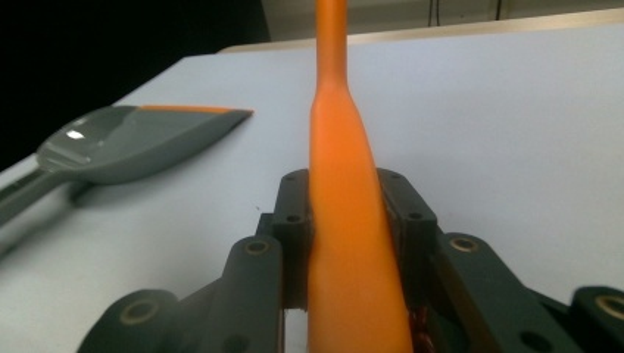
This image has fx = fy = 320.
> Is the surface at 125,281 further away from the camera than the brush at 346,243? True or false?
True
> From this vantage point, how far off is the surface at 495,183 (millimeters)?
177mm
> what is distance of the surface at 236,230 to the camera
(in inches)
7.8in
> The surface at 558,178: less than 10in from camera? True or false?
True
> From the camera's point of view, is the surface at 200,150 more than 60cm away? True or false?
False
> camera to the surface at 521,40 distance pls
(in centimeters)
29.9cm
